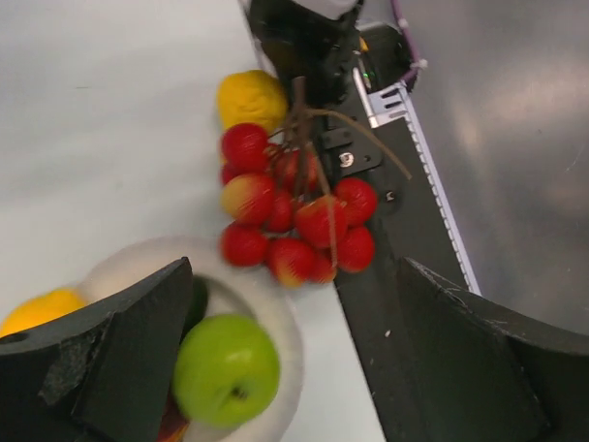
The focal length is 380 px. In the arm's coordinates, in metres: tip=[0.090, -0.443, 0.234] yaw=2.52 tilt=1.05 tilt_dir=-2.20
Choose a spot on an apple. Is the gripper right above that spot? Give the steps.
Apple: at (226, 369)
Where the gripper would land: (291, 278)
Gap right in the picture ≈ -0.044 m
Gap up in the picture ≈ -0.061 m
Picture right, in the arm's axes = (cos(yaw), sin(yaw)) = (cos(2.52), sin(2.52)) = (-0.813, 0.582)
Picture up, in the arm's axes = (-sin(yaw), cos(yaw)) = (-0.582, -0.813)
Move = gap right × picture right + gap up × picture up = -0.044 × (-0.813, 0.582) + (-0.061) × (-0.582, -0.813) = (0.071, 0.024) m
New position = tip + move = (0.090, -0.443) + (0.071, 0.024) = (0.161, -0.419) m
Distance to move = √(0.071² + 0.024²) = 0.075 m
Lined up (within 0.02 m)? 0.075 ≥ 0.02, so no
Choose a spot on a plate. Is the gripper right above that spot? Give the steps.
Plate: at (265, 289)
Where the gripper would land: (291, 278)
Gap right in the picture ≈ -0.022 m
Gap up in the picture ≈ -0.009 m
Picture right, in the arm's axes = (cos(yaw), sin(yaw)) = (cos(2.52), sin(2.52)) = (-0.813, 0.582)
Picture up, in the arm's axes = (-sin(yaw), cos(yaw)) = (-0.582, -0.813)
Move = gap right × picture right + gap up × picture up = -0.022 × (-0.813, 0.582) + (-0.009) × (-0.582, -0.813) = (0.023, -0.005) m
New position = tip + move = (0.090, -0.443) + (0.023, -0.005) = (0.113, -0.448) m
Distance to move = √(0.023² + (-0.005)²) = 0.024 m
Lined up (within 0.02 m)? 0.024 ≥ 0.02, so no
